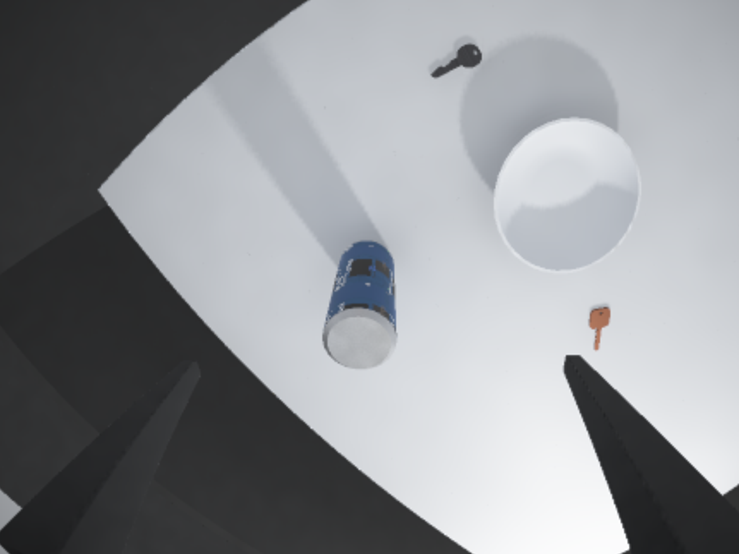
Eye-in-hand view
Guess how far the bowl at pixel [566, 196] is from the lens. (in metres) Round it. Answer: 0.37
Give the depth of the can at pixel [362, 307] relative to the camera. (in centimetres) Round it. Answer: 29
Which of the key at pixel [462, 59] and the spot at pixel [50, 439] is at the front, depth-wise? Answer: key at pixel [462, 59]
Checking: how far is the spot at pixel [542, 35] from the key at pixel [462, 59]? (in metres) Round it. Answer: 0.08
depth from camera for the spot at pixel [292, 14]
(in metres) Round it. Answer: 0.32
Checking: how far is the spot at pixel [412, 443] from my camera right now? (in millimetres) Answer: 531
